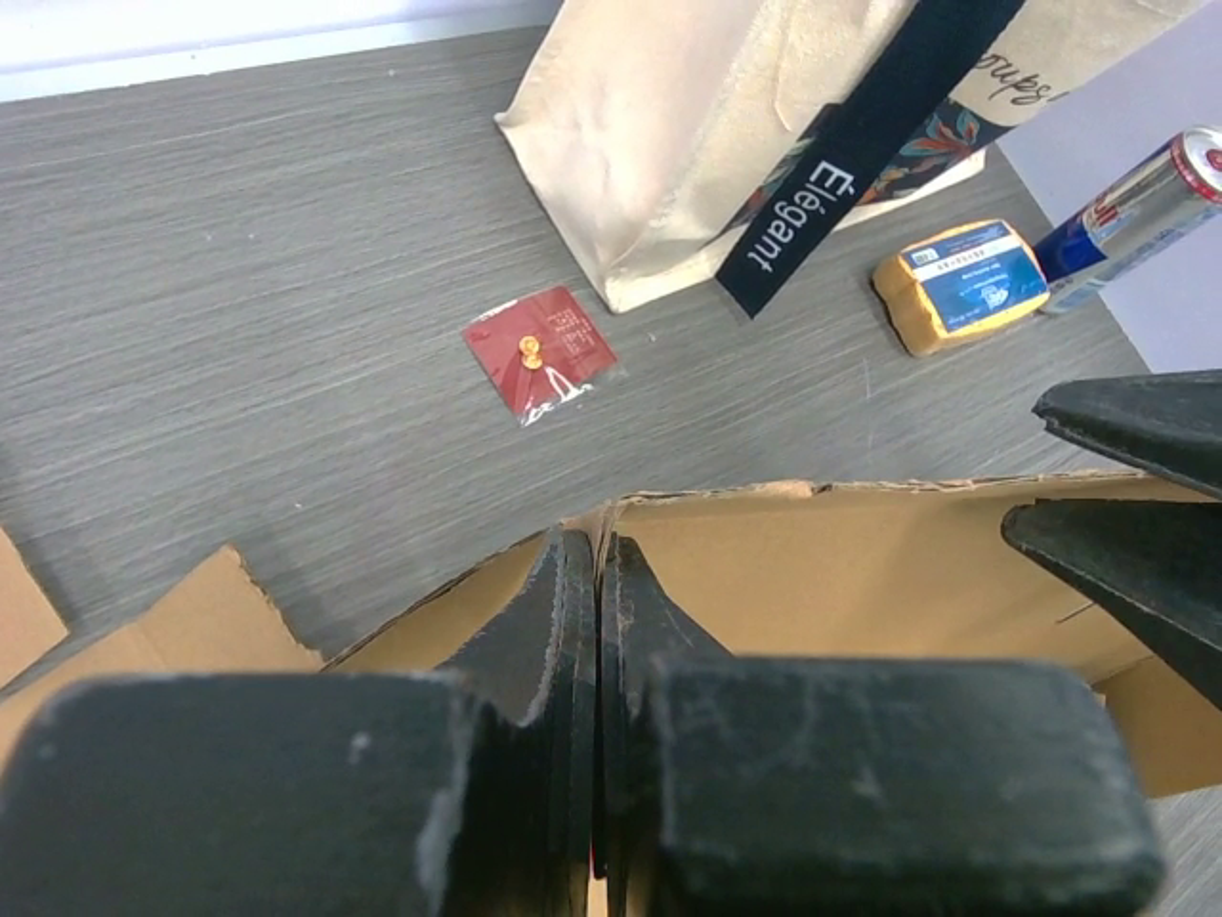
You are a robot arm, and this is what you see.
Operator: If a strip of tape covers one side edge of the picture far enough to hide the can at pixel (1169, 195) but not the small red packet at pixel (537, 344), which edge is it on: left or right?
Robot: Right.
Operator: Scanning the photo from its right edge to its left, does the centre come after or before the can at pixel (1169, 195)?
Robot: After.
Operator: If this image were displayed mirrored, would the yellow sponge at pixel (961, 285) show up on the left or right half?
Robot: Left.
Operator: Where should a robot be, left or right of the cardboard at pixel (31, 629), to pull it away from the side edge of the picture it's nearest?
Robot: Right.
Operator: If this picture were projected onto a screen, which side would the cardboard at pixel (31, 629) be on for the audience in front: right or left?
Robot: Left.
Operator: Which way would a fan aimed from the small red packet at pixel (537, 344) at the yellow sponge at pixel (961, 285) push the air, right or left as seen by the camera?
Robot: Right.
